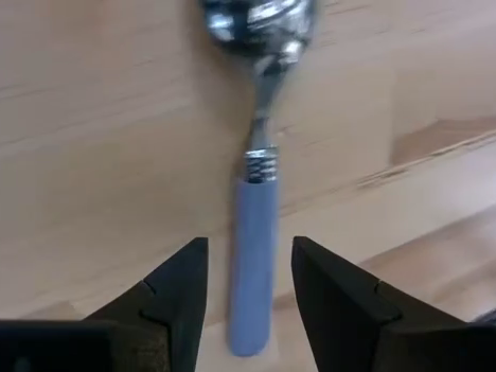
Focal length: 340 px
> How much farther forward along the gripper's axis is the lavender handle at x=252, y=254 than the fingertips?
0.5 centimeters
